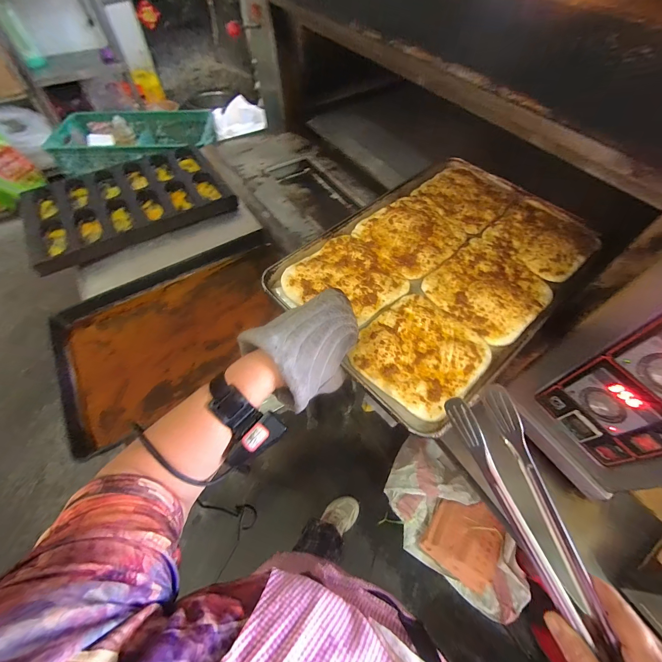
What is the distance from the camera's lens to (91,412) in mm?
664

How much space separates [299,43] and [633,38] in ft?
2.657

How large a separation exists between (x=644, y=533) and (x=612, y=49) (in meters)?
0.823

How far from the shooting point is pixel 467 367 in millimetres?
477

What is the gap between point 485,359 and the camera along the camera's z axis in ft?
1.592

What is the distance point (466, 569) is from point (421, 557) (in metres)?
0.184

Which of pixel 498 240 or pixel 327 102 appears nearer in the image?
pixel 498 240

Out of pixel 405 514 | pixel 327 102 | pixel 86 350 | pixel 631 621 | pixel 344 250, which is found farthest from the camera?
pixel 405 514

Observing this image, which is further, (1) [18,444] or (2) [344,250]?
(1) [18,444]

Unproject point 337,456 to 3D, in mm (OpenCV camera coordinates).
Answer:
(27, 540, 1323)

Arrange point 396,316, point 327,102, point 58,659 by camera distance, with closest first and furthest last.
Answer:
point 58,659
point 396,316
point 327,102

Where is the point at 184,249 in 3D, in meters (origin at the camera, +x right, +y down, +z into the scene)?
(-0.467, -0.260, 0.984)

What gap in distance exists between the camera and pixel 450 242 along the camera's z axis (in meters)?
0.623

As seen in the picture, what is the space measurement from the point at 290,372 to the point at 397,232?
1.406 ft

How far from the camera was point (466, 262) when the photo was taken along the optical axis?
0.596 m

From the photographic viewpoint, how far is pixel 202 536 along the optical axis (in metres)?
1.157

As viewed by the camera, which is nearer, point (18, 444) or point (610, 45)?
point (610, 45)

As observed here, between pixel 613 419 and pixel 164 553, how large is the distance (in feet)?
1.992

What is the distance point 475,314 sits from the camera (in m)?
0.532

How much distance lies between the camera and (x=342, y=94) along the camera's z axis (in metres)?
0.867

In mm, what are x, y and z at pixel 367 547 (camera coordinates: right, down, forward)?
(137, 811, 1152)

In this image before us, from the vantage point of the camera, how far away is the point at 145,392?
690 mm

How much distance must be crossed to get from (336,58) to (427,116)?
0.995 ft
